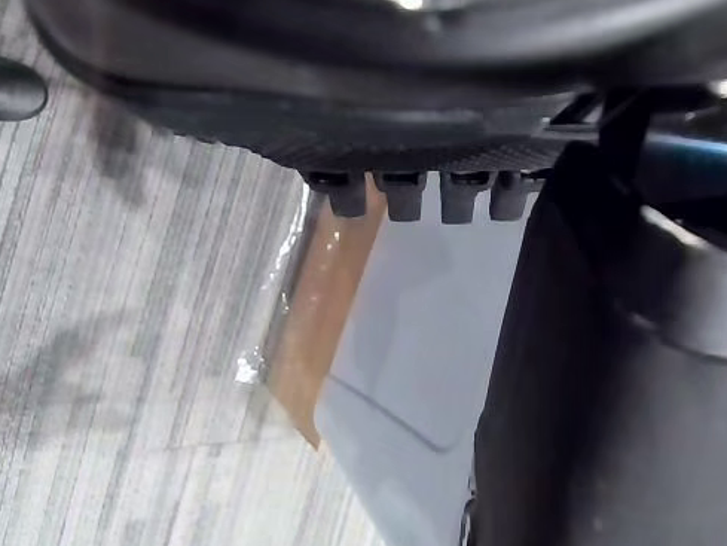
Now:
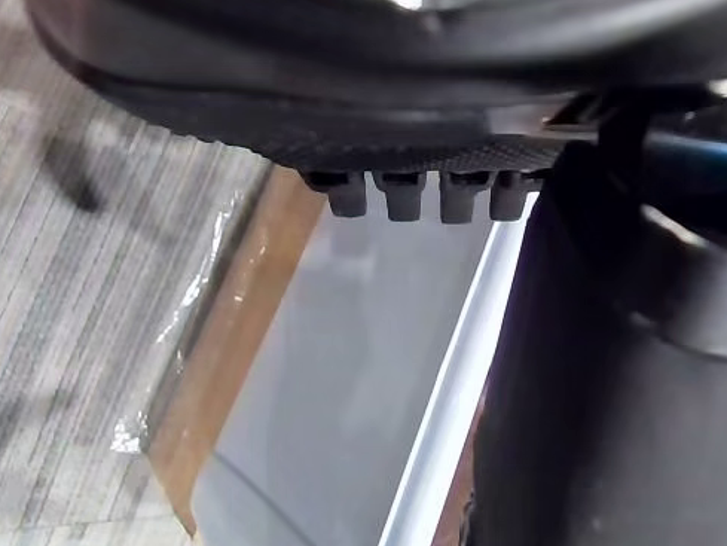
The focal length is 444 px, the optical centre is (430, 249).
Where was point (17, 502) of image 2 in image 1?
[164, 425]
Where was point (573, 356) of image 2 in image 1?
on the gripper
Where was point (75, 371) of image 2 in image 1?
[200, 312]
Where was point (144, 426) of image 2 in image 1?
[261, 359]
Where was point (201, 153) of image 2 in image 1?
hidden
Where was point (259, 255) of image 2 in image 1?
hidden
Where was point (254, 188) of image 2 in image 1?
hidden
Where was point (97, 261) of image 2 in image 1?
[208, 214]
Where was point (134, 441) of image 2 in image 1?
[253, 372]
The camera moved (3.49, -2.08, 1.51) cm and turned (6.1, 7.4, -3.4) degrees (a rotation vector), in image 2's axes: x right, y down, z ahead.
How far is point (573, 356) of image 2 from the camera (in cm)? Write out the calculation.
In image 1: it moves with the camera, so can't triangulate
Depth ≈ 4.7 cm
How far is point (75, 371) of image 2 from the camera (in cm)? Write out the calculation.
In image 1: (200, 312)
Lens distortion: small
Corrected for the turn = (200, 312) rotated by (-6.1, -7.4, 3.4) degrees = (110, 351)
Shift in x = 110 − 75 = 35 px
Pixels from centre = 110 − 430 = -320 px
Depth = (focal length × move right − pixels from centre × move ahead) ÷ shift = (444 × 3.49 − (-320) × 1.51) ÷ 35 = (1549.56 − (-483.2)) ÷ 35 = 2032.76 ÷ 35 = 58.1 cm
